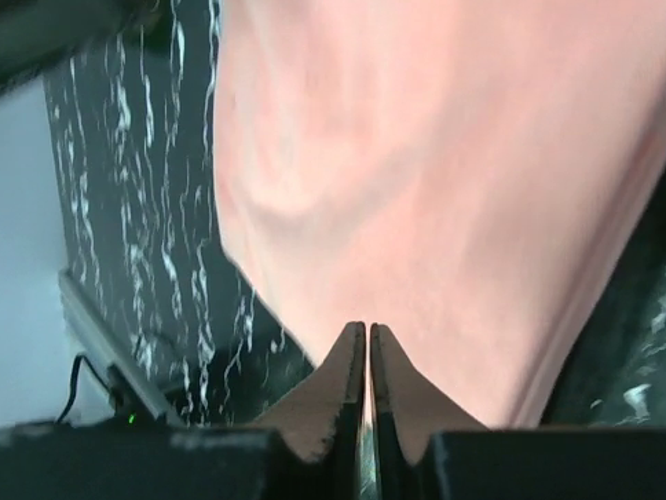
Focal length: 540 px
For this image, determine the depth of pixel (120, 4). Looks like 7.7 in.
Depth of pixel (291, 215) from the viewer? 10.2 in, roughly.
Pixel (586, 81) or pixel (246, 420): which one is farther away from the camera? Looks like pixel (246, 420).
